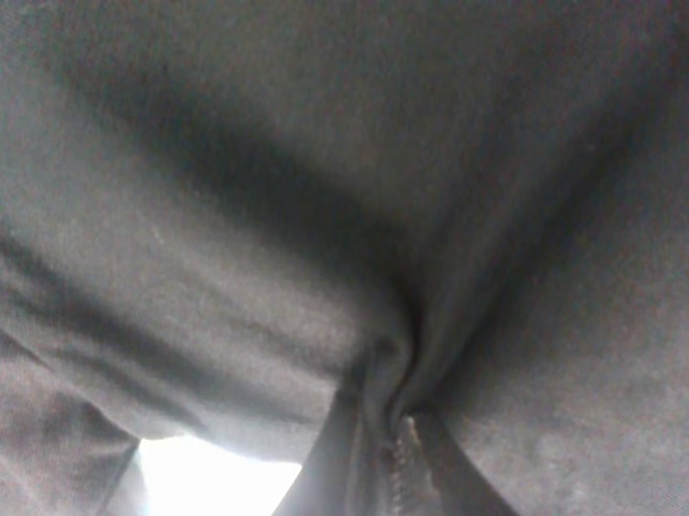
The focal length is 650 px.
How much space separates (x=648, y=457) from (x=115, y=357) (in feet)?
0.32

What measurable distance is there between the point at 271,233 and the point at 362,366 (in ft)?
0.09

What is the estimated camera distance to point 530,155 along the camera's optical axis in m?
0.10

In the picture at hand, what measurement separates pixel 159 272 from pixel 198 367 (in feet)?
0.06

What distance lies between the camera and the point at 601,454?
121mm

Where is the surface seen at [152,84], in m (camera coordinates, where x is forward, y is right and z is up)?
(0.104, -0.030, 0.027)

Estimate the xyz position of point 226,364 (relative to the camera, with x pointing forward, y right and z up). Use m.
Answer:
(0.118, -0.021, -0.020)

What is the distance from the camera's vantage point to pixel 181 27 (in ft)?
0.33

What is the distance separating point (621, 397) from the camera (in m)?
0.12

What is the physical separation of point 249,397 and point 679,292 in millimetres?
76

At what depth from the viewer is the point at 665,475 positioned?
0.12m

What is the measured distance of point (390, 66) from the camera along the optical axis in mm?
101

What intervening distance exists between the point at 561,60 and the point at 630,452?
0.07 m

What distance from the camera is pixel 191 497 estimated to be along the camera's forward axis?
0.440ft

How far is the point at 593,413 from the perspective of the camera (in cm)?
11.6

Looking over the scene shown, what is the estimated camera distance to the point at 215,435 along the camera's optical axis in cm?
12.5

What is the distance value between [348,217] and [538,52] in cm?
3.8

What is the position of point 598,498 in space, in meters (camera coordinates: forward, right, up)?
(0.127, 0.049, -0.047)
